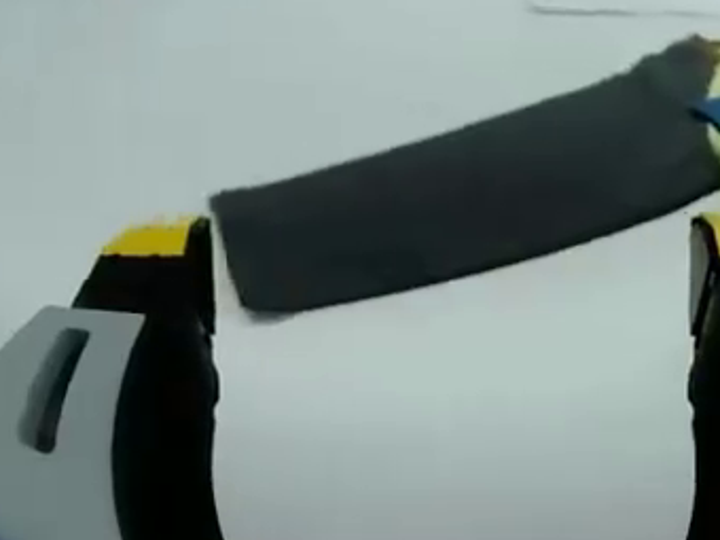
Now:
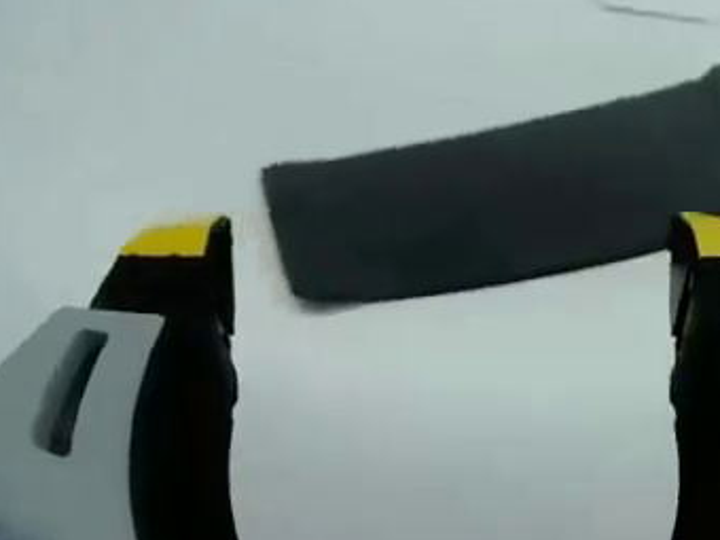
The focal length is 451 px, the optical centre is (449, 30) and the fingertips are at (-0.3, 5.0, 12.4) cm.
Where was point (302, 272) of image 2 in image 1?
[251, 287]
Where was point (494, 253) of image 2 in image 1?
[436, 253]
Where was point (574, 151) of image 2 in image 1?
[507, 151]
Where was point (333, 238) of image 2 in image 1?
[284, 253]
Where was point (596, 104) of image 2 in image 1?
[526, 105]
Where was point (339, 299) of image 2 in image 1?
[289, 308]
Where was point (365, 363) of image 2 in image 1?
[315, 363]
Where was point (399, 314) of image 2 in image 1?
[351, 317]
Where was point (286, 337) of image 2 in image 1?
[241, 347]
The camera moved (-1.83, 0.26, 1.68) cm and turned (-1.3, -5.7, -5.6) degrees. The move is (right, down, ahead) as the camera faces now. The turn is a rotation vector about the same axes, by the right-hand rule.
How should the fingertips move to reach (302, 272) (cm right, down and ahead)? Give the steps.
Match in image 1: (251, 287)
Lens distortion: too large to triangulate
Estimated depth: about 16.5 cm
Right of the camera: about -6.3 cm
Down from the camera: about 10.3 cm
Offset = (right, down, depth) - fingertips = (-6.3, 10.3, 16.5) - (-0.3, 5.0, 12.4) = (-6.0, 5.3, 4.1) cm
Between the fingers? no
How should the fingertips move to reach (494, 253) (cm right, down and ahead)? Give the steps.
Match in image 1: (436, 253)
Lens distortion: too large to triangulate
Estimated depth: about 18.7 cm
Right of the camera: about 2.0 cm
Down from the camera: about 10.1 cm
Offset = (right, down, depth) - fingertips = (2.0, 10.1, 18.7) - (-0.3, 5.0, 12.4) = (2.3, 5.1, 6.3) cm
Between the fingers? no
